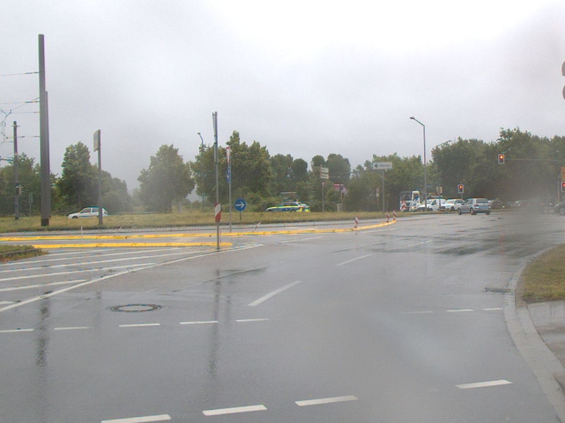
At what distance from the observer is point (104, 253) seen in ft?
64.4

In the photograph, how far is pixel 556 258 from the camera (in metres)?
15.4

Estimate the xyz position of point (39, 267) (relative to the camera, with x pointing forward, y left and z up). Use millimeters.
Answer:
(15719, 5009, -1110)

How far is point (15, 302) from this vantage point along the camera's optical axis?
10745mm

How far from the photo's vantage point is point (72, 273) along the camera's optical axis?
586 inches

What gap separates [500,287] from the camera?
40.6 feet

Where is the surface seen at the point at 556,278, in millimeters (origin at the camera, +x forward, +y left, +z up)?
(12280, -4691, -1103)

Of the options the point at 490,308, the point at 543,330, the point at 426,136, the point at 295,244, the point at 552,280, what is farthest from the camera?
the point at 426,136

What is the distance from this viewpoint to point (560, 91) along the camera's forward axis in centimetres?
851

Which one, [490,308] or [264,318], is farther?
[490,308]

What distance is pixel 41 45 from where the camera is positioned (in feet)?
116

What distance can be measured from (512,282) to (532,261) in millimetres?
1955

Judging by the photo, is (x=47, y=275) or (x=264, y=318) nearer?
(x=264, y=318)

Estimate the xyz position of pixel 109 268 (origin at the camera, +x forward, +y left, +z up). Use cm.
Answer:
(1565, 358, -113)

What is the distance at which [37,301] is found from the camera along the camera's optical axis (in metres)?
10.9

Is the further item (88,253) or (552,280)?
(88,253)

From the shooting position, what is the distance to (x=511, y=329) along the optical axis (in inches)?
335

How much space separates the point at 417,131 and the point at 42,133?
71.6 feet

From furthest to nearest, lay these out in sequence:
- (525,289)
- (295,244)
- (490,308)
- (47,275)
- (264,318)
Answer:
(295,244) → (47,275) → (525,289) → (490,308) → (264,318)

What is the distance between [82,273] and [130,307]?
4.99 m

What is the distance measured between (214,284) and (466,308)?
12.0 meters

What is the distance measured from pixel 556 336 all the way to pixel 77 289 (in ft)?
25.5

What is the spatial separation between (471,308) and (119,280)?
649cm
